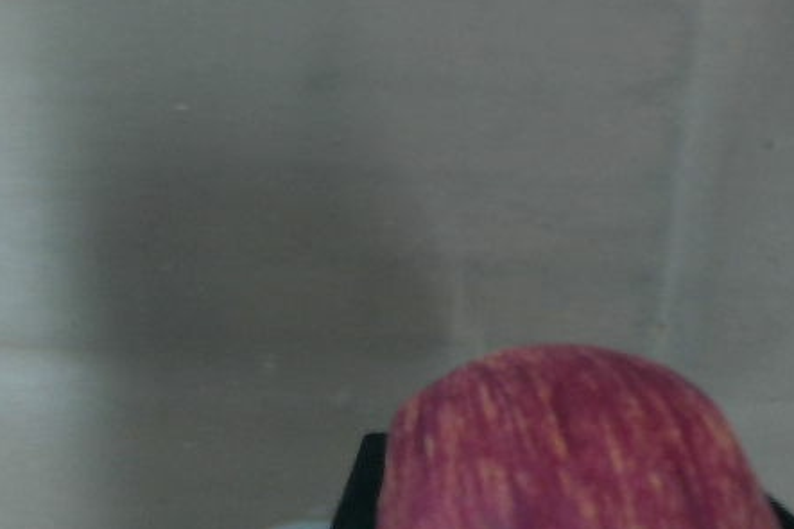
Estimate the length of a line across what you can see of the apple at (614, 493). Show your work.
Real size ≈ 5.3 cm
Edges: (382, 493), (762, 493)
Apparent size = 762 - 382 = 380 px
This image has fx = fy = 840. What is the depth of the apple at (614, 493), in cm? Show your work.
Depth = focal length × real size / apparent size = 840 × 5.3 / 380 = 11.7 cm
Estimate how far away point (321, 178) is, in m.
0.181
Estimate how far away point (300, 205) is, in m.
0.182
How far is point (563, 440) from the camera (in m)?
0.115
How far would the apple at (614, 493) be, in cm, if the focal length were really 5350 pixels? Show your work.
Depth = focal length × real size / apparent size = 5350 × 5.3 / 380 = 74.6 cm
